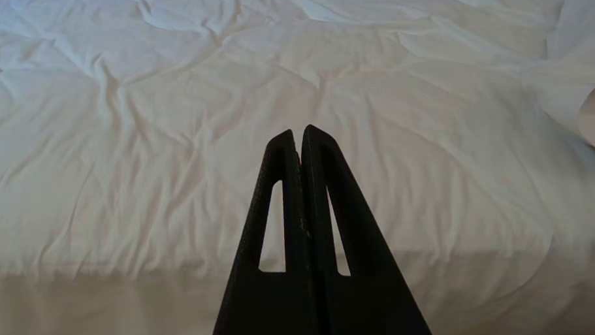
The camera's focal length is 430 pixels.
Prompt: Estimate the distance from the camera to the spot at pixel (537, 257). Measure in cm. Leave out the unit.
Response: 45.7

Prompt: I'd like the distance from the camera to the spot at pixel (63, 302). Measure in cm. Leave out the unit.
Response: 44.3

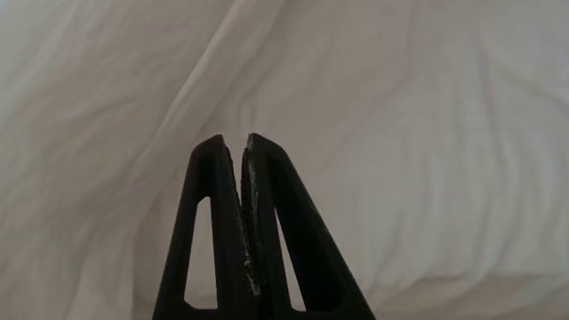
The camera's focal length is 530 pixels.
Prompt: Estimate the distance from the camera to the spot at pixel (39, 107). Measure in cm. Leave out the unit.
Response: 31.8

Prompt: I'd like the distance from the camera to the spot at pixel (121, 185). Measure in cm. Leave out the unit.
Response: 35.8

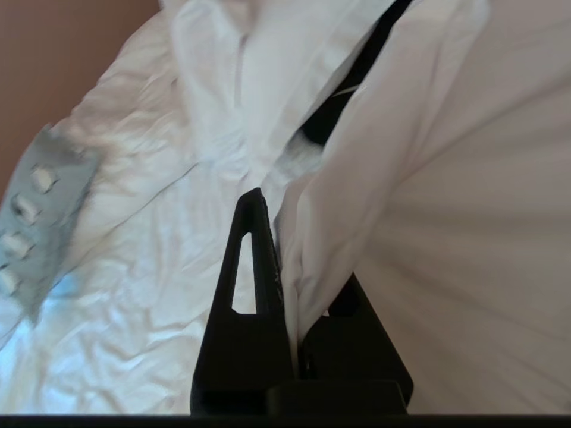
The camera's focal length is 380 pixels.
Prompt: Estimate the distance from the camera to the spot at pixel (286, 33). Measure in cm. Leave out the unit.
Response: 68.9

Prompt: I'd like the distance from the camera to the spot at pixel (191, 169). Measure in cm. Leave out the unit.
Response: 106.0

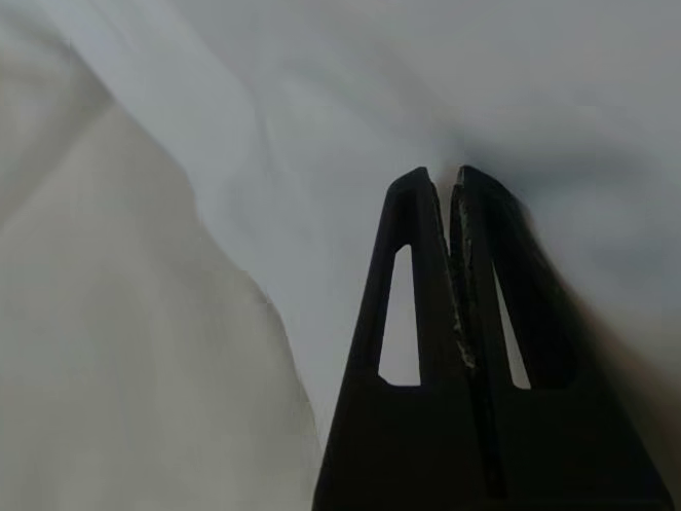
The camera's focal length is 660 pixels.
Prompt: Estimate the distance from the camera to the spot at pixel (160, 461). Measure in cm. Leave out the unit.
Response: 19.6

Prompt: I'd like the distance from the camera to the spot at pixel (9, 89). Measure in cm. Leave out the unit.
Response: 21.1

